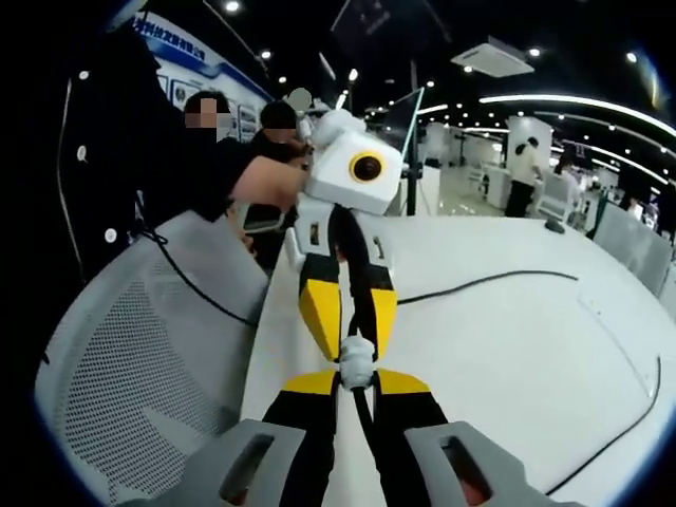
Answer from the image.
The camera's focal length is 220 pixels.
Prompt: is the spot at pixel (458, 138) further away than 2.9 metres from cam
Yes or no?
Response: yes

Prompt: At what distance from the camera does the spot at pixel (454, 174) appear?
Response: Maybe 3.91 metres.

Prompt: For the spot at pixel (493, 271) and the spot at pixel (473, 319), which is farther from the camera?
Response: The spot at pixel (493, 271) is the more distant one.

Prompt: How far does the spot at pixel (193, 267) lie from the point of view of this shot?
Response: The depth is 0.22 metres.

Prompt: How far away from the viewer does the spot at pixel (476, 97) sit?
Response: Looks like 3.24 metres.

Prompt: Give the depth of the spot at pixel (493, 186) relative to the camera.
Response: About 2.99 metres.

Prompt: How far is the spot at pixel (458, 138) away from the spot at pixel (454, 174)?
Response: roughly 0.98 metres

